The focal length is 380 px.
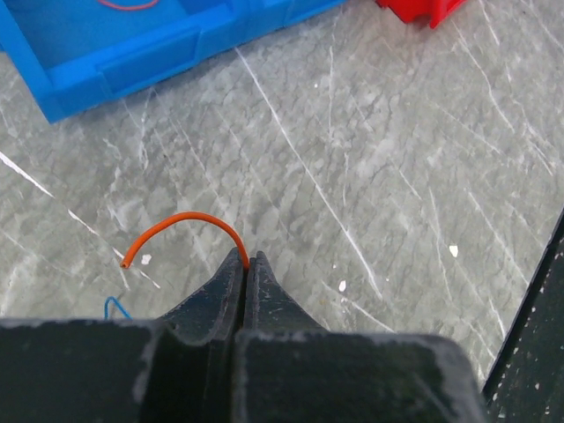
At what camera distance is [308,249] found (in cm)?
28.7

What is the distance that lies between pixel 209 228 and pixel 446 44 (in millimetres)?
307

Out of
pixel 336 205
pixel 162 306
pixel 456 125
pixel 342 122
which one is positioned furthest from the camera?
pixel 456 125

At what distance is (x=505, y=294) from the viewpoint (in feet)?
1.058

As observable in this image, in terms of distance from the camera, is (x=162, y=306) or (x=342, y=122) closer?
(x=162, y=306)

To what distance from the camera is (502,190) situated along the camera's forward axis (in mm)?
354

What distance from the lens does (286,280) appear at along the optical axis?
276 mm

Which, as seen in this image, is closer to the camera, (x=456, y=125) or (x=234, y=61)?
(x=234, y=61)

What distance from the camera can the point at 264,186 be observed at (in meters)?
0.293

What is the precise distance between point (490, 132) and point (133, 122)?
1.062 ft

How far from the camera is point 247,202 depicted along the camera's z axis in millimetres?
285

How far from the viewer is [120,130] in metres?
0.274

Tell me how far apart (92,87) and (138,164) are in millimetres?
60

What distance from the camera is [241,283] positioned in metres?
0.107

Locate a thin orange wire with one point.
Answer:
[180,216]

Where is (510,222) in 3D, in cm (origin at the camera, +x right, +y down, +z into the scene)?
(20.4, 1.0, 34.6)

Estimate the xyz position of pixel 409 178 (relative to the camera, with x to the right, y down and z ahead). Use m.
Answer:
(0.109, -0.028, 0.331)

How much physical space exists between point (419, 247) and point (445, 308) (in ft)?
0.170
